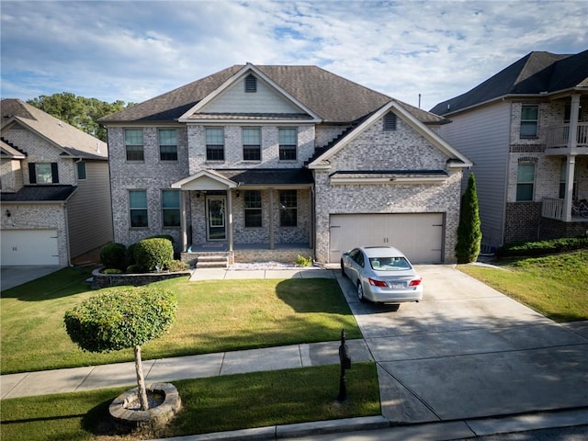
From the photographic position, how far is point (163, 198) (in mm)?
19484

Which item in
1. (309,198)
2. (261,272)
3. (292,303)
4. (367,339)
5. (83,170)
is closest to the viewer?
(367,339)

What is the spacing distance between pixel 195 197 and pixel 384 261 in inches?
421

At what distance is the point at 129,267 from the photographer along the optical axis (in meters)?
16.1

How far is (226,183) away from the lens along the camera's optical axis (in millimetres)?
16469

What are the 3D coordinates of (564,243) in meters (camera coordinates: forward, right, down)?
(16.81, 11.82, 0.98)

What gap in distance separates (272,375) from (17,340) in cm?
754

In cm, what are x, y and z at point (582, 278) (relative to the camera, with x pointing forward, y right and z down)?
(1384, 1036, 210)

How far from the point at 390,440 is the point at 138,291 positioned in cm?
510

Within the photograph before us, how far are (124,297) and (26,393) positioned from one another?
3.45 meters

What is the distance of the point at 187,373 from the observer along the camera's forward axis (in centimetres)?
827

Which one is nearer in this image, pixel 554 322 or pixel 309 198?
pixel 554 322

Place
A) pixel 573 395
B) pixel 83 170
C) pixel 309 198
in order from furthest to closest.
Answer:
pixel 83 170 > pixel 309 198 > pixel 573 395

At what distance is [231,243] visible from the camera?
1694 cm

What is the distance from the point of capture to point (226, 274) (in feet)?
50.8

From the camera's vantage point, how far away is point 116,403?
689 centimetres

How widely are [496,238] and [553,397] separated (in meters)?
14.1

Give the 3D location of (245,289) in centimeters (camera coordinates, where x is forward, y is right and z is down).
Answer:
(1332, -167, 240)

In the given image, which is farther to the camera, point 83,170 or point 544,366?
point 83,170

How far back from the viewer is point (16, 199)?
64.8ft

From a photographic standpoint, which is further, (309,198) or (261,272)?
(309,198)

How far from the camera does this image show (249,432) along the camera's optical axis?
6352 mm

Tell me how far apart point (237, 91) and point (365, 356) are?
13649 mm
